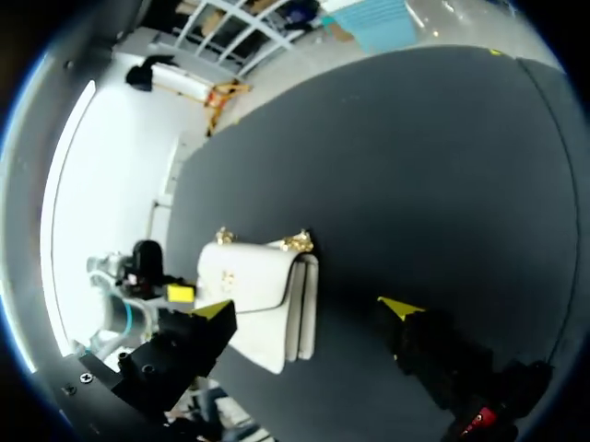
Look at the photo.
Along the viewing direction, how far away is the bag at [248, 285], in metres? Around 0.201 m.
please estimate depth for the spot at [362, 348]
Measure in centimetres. Roughly 16.6 cm from the viewpoint.
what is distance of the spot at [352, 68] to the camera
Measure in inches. The spot at [352, 68] sits about 8.7 in away.
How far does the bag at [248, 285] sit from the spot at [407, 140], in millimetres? I get 231 mm.
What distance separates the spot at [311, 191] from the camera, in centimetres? Somewhere near 24.2 cm.
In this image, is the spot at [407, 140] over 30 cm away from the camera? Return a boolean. False
